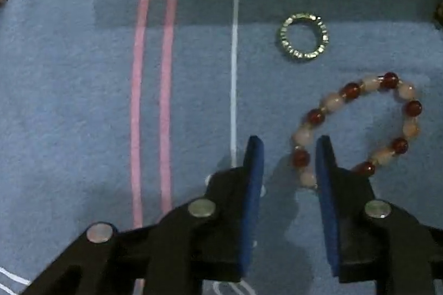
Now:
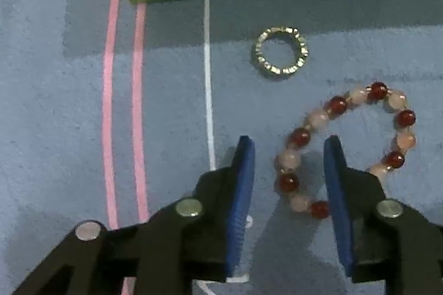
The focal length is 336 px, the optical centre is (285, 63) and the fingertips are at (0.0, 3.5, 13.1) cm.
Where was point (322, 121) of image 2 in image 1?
[336, 104]
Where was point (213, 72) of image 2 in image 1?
[240, 51]
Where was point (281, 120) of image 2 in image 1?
[300, 101]
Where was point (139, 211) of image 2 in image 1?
[162, 178]
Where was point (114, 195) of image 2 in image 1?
[139, 162]
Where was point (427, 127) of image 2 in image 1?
[431, 119]
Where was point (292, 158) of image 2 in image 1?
[306, 136]
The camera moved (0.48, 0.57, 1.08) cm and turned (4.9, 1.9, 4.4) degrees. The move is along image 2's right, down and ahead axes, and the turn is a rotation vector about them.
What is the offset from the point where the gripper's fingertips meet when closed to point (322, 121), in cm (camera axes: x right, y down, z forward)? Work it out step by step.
In image 1: (336, 104)
Lens distortion: small
Corrected for the turn = (336, 104) rotated by (-4.9, -1.9, -4.4) degrees = (329, 130)
Disparity in y = 130 − 121 = 9 px, too small to triangulate
Depth by eye ≈ 13.6 cm
Right of the camera = (x − centre x) × depth / focal length = (322 − 285) × 13.6 / 336 = 1.5 cm
Down from the camera = (y − centre y) × depth / focal length = (121 − 63) × 13.6 / 336 = 2.3 cm
Offset = (right, down, depth) − fingertips = (1.5, 2.3, 13.6) − (0.0, 3.5, 13.1) = (1.5, -1.2, 0.5) cm
Is that point where the fingertips would close? maybe
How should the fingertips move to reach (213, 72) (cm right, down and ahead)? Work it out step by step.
In image 1: (240, 51)
Lens distortion: small
Corrected for the turn = (240, 51) rotated by (-4.9, -1.9, -4.4) degrees = (229, 84)
Disparity in x = 229 − 213 = 16 px
Pixels from centre = 229 − 285 = -56 px
Depth = (focal length × move right − pixels from centre × move ahead) / disparity = (336 × 0.48 − (-56) × 1.08) / 16 = (161.28 − (-60.48)) / 16 = 221.76 / 16 = 13.9 cm
Right of the camera = (x − centre x) × depth / focal length = (213 − 285) × 13.9 / 336 = -3.0 cm
Down from the camera = (y − centre y) × depth / focal length = (72 − 63) × 13.9 / 336 = 0.4 cm
Offset = (right, down, depth) − fingertips = (-3.0, 0.4, 13.9) − (0.0, 3.5, 13.1) = (-3.0, -3.1, 0.8) cm
Is that point where the fingertips would close? no
